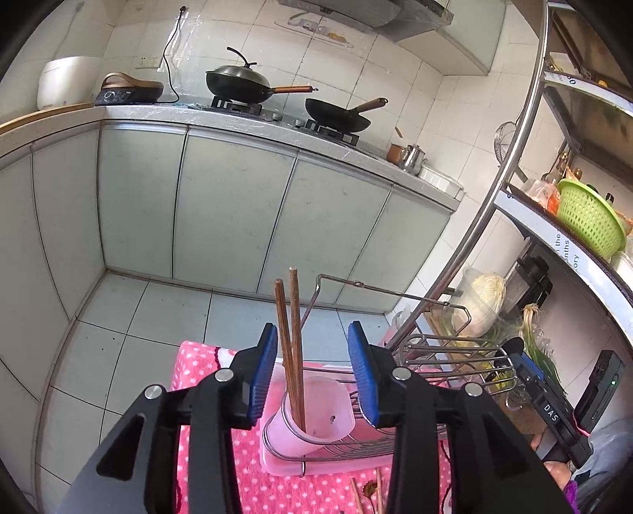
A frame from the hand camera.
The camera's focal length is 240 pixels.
Which lies at the greater depth: the point at (230, 156) or the point at (402, 220)?

The point at (402, 220).

Give me the range from the camera to the point at (404, 389).

Approximately 7.0 cm.

Length of the straight line joining the point at (249, 334) and the point at (402, 220)?

Approximately 82.7 cm.

